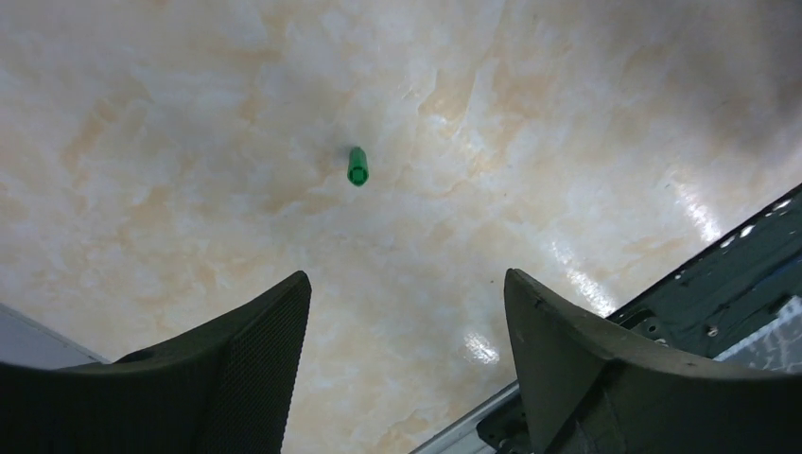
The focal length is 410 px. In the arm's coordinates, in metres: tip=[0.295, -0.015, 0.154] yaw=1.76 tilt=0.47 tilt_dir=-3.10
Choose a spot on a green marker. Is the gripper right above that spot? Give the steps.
Green marker: at (357, 160)
Where the gripper would land: (391, 173)
Gap right in the picture ≈ -0.021 m
Gap up in the picture ≈ 0.016 m
Picture right, in the arm's axes = (cos(yaw), sin(yaw)) = (cos(1.76), sin(1.76)) = (-0.188, 0.982)
Picture up, in the arm's axes = (-sin(yaw), cos(yaw)) = (-0.982, -0.188)
Move = gap right × picture right + gap up × picture up = -0.021 × (-0.188, 0.982) + 0.016 × (-0.982, -0.188) = (-0.012, -0.024) m
Goal = tip + move = (0.295, -0.015) + (-0.012, -0.024) = (0.283, -0.039) m
Distance to move = √((-0.012)² + (-0.024)²) = 0.027 m
Lined up (within 0.02 m)? 0.027 ≥ 0.02, so no
